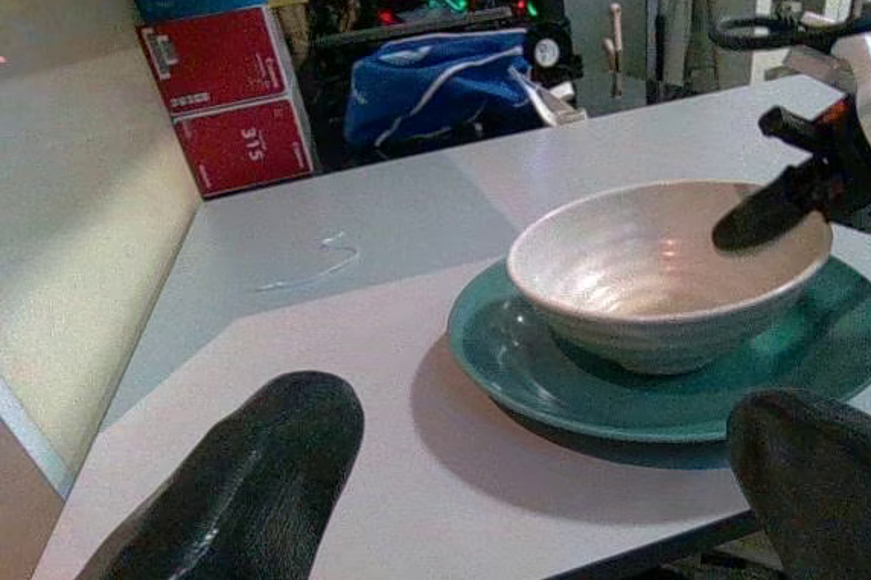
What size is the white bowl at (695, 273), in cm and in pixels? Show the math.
Physical span ≈ 13.7 cm
Edge pixels: (529, 301), (828, 251)
Span in the image = √((828 - 529)² + (301 - 251)²) = 303 px
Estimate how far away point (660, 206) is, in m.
0.36
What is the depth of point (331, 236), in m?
0.61
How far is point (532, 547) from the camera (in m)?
0.25
